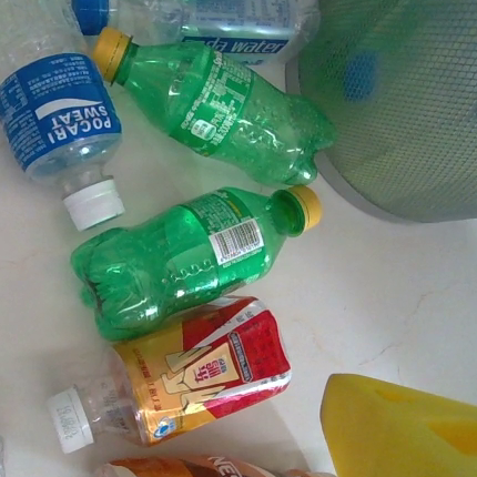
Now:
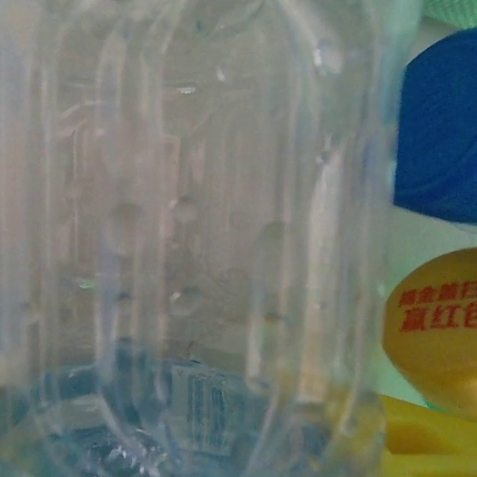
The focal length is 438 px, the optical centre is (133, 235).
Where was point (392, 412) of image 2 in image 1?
on the gripper
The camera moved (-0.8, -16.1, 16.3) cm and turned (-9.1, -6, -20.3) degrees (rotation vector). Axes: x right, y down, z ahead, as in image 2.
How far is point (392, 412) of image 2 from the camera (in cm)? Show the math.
In image 1: it moves with the camera, so can't triangulate
Depth: about 7.2 cm
